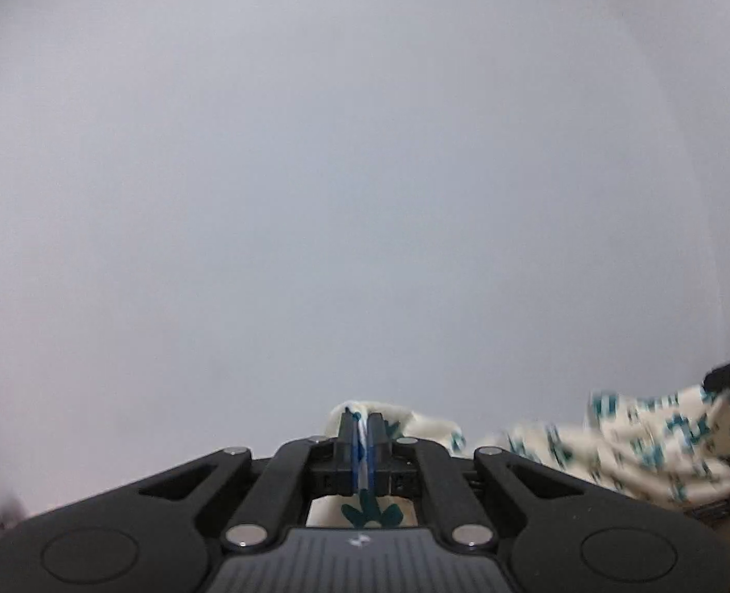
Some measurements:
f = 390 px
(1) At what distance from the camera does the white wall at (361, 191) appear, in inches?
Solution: About 24.5 in.
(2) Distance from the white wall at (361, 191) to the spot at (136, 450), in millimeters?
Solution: About 568 mm.
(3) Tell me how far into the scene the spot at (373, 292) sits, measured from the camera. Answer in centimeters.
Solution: About 62.1 cm.
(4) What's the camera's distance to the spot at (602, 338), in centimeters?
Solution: About 70.9 cm.
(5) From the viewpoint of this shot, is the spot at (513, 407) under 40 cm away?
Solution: No.
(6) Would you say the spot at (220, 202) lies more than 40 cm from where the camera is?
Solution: Yes.
